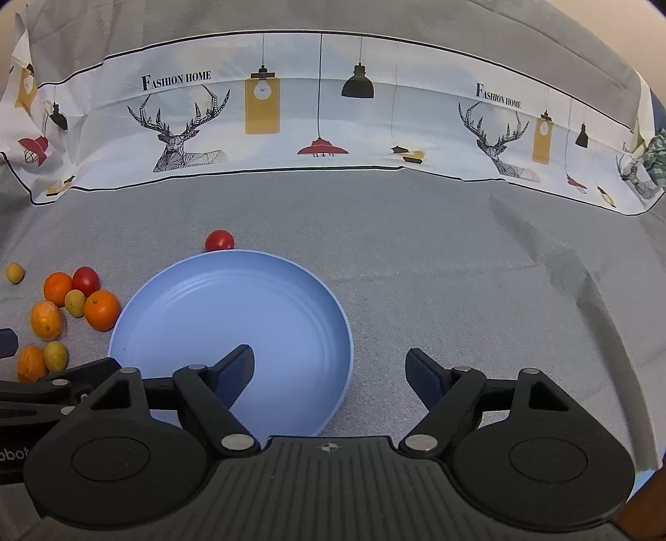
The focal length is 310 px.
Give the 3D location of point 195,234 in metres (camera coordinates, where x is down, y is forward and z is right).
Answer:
(-0.050, 0.338, -0.156)

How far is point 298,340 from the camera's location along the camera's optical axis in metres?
0.26

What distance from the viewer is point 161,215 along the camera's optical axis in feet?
1.17

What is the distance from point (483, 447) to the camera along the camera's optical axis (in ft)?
0.17

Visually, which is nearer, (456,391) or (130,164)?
(456,391)

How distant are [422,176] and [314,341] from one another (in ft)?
1.09

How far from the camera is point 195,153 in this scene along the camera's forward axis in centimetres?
46.0

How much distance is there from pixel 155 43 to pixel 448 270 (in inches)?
23.20

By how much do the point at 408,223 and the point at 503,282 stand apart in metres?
0.14

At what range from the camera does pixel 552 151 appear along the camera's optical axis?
58.5 cm

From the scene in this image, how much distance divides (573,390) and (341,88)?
0.57m

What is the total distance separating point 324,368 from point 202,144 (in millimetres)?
439

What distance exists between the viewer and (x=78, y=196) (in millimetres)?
359

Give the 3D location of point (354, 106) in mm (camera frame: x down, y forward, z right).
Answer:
(-313, 508, 47)

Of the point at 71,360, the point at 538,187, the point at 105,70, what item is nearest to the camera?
the point at 71,360

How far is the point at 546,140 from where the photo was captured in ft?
1.87

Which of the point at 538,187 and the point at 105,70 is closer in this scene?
the point at 105,70

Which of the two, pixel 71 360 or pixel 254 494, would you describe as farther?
pixel 71 360

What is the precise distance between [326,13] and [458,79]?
0.917 ft

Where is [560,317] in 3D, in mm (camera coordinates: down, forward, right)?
(49, 305, 284)

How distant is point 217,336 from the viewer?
25.5cm

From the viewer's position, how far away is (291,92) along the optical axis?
0.48m

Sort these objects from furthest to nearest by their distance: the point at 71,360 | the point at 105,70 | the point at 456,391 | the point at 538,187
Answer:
the point at 538,187 > the point at 105,70 > the point at 71,360 > the point at 456,391
